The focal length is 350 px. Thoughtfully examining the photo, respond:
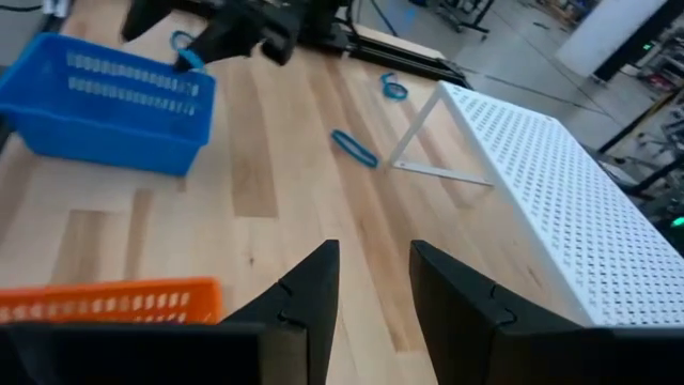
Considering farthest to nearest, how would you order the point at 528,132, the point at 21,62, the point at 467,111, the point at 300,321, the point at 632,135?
the point at 632,135 > the point at 528,132 > the point at 467,111 > the point at 21,62 > the point at 300,321

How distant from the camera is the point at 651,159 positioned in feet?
11.00

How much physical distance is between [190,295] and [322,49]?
0.55 meters

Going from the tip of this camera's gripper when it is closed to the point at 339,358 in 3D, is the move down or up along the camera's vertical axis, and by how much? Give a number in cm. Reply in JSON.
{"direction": "down", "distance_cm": 12.0}

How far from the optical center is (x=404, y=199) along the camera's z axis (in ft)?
1.53

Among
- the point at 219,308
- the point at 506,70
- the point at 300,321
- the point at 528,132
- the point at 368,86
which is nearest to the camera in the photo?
the point at 300,321

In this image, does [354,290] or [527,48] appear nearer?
[354,290]

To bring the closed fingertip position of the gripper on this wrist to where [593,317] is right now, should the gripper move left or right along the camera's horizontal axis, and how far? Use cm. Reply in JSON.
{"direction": "right", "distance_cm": 16.3}

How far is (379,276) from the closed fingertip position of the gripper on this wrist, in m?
0.27

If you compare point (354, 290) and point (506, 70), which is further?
point (506, 70)

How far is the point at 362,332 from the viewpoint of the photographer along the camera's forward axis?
1.039ft

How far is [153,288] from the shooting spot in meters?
0.21

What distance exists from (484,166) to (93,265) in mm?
344

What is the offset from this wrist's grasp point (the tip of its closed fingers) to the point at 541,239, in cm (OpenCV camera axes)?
(14.8, 1.7, 16.7)

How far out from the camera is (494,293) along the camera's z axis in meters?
0.07

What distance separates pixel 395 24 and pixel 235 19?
11.919 feet

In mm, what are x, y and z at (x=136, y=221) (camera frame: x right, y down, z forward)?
(-178, 24, 297)

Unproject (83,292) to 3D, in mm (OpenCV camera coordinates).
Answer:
(-149, 57, 198)

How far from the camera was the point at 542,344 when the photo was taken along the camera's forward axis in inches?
1.80

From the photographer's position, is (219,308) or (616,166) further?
(616,166)

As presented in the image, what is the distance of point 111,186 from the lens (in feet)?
1.01

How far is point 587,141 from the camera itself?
11.326ft

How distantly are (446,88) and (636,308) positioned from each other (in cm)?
27.6

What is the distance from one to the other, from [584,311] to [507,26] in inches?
237.05

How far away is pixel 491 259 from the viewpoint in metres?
0.46

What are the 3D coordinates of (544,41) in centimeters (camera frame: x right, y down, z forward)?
(307.5, -233.4, 526.1)

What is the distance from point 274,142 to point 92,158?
19.1cm
